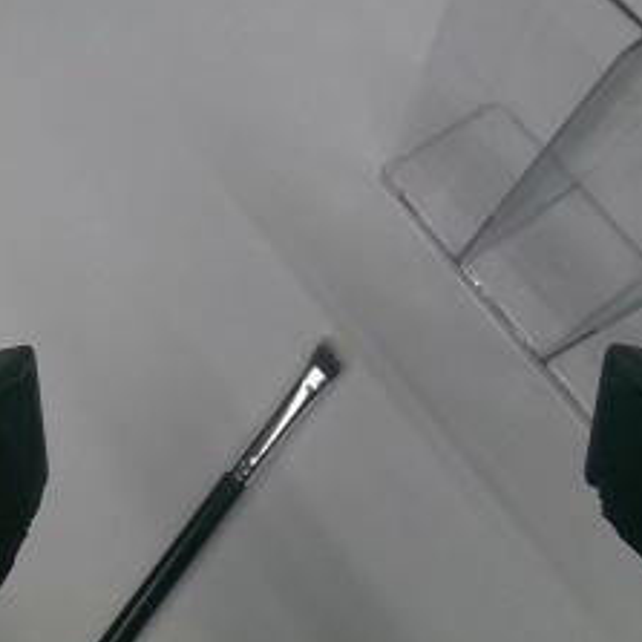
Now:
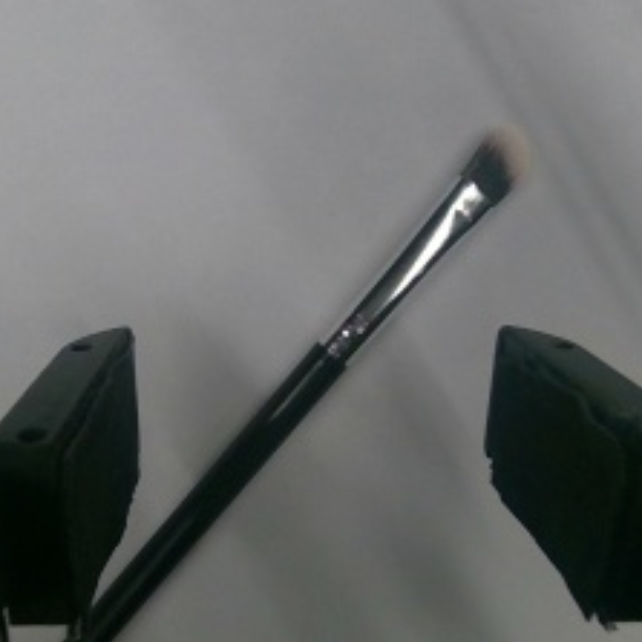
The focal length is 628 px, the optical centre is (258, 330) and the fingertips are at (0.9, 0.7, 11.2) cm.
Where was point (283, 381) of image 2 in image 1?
[203, 500]
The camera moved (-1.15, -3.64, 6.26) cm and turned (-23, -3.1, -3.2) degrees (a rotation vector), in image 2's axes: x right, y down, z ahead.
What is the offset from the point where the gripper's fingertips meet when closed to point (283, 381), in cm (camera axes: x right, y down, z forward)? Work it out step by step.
In image 1: (203, 500)
Lens distortion: small
Corrected for the turn = (203, 500) rotated by (23, 3.1, 3.2) degrees = (236, 241)
Parallax in y = 241 - 381 = -140 px
Pixels from centre = 241 - 330 = -89 px
Depth = (focal length × move down - pixels from centre × move ahead) / parallax = (628 × (-3.64) - (-89) × 6.26) / (-140) = (-2285.92 - (-557.14)) / (-140) = -1728.78 / (-140) = 12.3 cm
Right of the camera = (x - centre x) × depth / focal length = (283 - 258) × 12.3 / 628 = 0.5 cm
Down from the camera = (y - centre y) × depth / focal length = (381 - 330) × 12.3 / 628 = 1.0 cm
Offset = (right, down, depth) - fingertips = (0.5, 1.0, 12.3) - (0.9, 0.7, 11.2) = (-0.4, 0.3, 1.1) cm
If I closed now, would that point be between the fingertips? maybe
